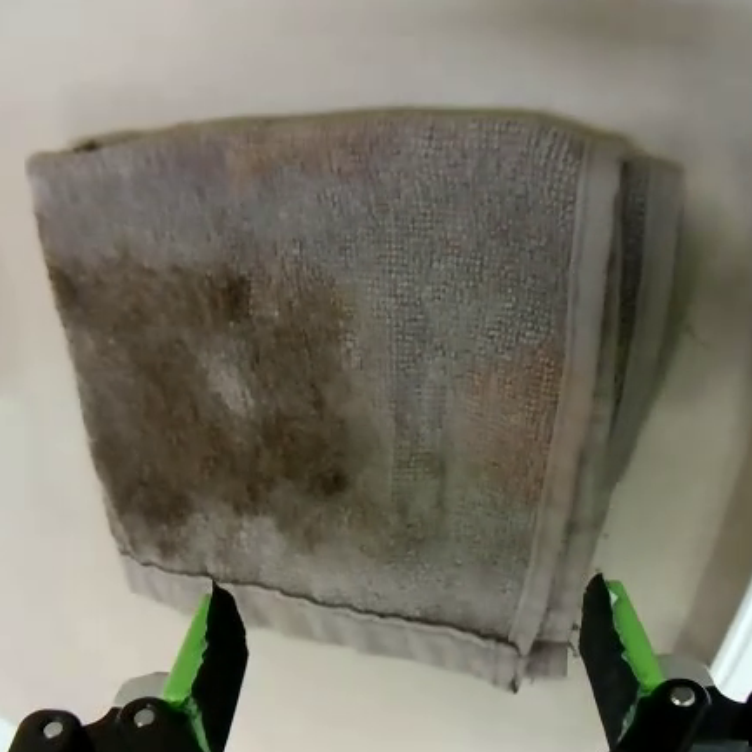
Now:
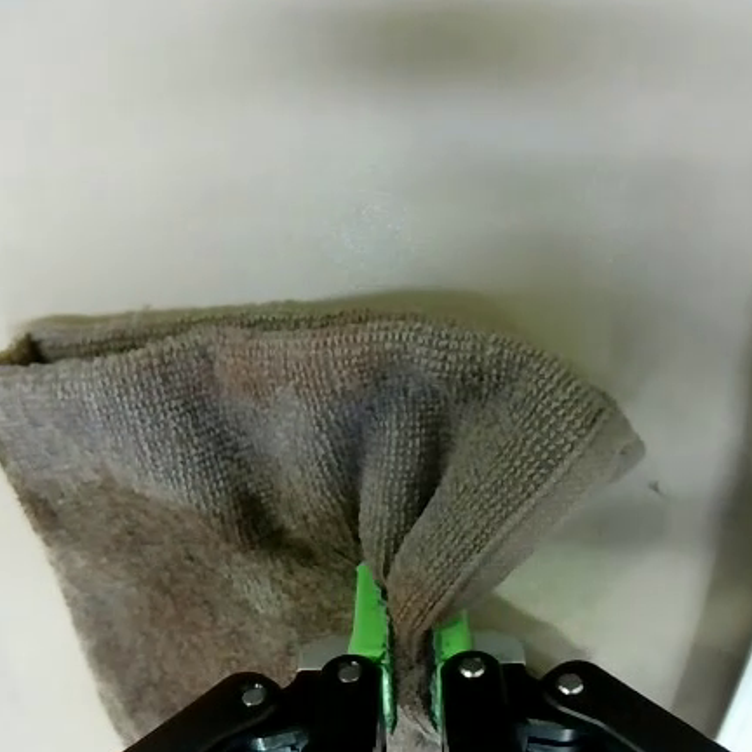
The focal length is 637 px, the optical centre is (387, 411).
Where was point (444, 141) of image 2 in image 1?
out of view
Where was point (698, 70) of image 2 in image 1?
out of view
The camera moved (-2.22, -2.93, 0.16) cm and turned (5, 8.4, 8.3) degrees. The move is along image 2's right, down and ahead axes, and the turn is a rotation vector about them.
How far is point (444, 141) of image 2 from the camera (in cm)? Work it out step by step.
Same point in image 1: out of view, so can't triangulate
Depth ≈ 12.0 cm
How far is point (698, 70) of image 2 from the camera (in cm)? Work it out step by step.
Same point in image 1: out of view, so can't triangulate
Depth ≈ 10.7 cm
